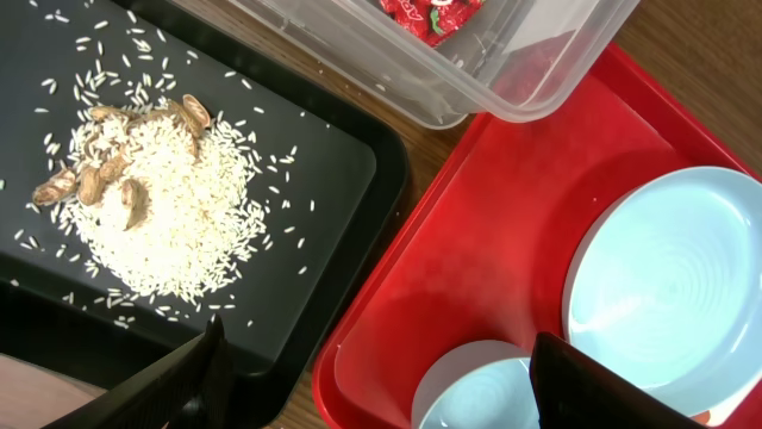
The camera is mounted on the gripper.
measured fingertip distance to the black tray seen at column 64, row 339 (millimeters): 205
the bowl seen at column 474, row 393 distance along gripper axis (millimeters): 118
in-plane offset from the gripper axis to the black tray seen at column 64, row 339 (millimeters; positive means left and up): 170, -78
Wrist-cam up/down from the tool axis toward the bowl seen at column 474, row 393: down
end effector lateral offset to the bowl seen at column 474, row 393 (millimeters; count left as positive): -66
